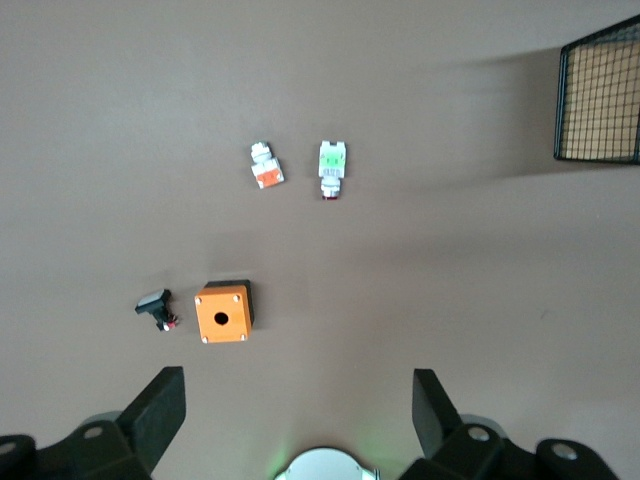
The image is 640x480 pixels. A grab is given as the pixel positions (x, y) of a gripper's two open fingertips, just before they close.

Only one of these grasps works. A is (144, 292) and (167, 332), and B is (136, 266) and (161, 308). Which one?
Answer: A

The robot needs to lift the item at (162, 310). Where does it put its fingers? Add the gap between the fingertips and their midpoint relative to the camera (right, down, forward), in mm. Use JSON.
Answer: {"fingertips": [[148, 289], [172, 332]], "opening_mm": 83, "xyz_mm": [-267, 110, 634]}

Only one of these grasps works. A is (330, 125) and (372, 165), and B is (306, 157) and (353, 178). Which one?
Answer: B

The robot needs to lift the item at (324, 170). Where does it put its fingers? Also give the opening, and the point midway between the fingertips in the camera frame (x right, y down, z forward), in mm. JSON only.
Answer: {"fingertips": [[312, 170], [349, 171]], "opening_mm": 54, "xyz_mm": [12, -109, 576]}

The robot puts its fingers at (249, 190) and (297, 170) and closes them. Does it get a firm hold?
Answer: Yes

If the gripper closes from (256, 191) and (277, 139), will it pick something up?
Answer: Yes

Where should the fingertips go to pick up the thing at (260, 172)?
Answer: [[248, 169], [285, 157]]

